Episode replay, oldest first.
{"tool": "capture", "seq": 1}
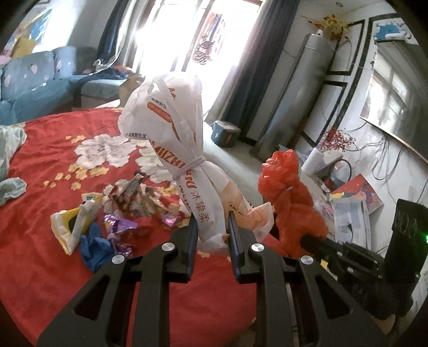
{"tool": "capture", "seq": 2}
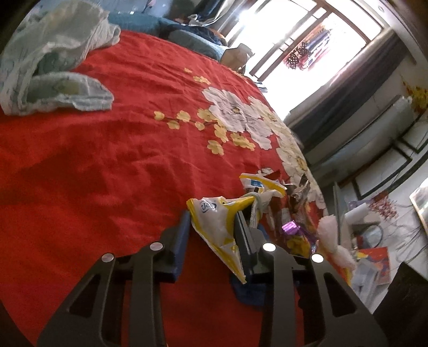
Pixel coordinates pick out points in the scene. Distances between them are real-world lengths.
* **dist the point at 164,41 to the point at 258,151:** 17 inches.
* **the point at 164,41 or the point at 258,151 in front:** The point at 258,151.
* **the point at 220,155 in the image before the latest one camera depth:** 69 inches.
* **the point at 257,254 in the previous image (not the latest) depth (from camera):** 3 inches.
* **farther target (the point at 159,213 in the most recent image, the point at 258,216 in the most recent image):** The point at 258,216 in the most recent image.
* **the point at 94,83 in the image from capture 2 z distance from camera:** 5 inches.
